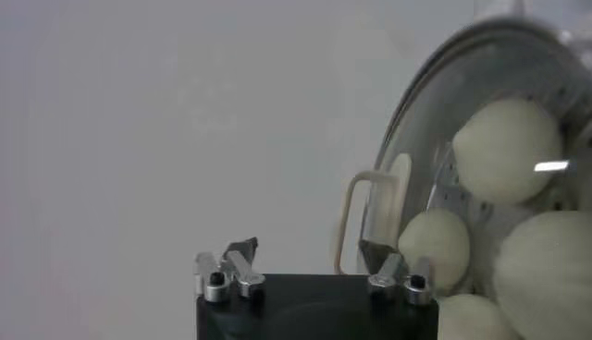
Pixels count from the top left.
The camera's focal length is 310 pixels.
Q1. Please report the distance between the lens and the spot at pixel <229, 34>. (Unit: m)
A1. approx. 0.543 m

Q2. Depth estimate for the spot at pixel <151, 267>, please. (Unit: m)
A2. approx. 0.515 m

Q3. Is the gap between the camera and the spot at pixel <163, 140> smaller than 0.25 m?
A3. no

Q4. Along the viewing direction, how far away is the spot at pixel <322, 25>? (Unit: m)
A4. approx. 0.570 m

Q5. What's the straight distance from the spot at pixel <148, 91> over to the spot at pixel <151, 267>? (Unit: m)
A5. approx. 0.299 m

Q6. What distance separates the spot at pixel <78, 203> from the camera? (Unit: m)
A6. approx. 0.495 m

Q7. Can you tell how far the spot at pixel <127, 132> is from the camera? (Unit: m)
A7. approx. 0.508 m

